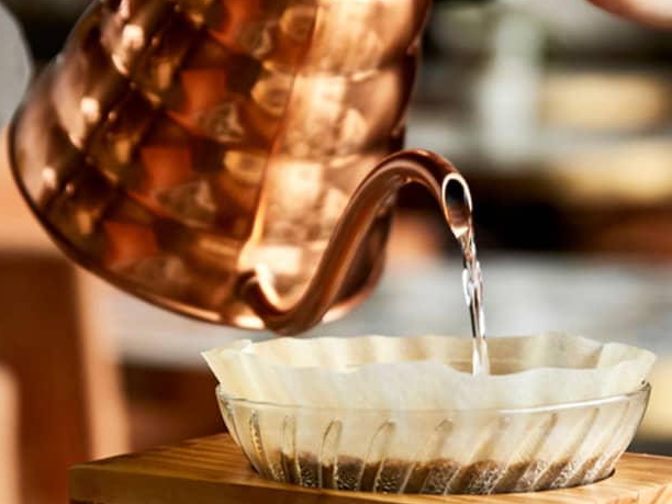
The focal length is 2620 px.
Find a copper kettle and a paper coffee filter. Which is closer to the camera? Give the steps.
Copper kettle: at (247, 82), depth ≈ 75.1 cm
Paper coffee filter: at (428, 373), depth ≈ 62.3 cm
Depths: 62.3 < 75.1
Answer: paper coffee filter
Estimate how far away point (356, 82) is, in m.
0.764
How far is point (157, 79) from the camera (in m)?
0.764
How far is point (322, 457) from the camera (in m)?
0.638
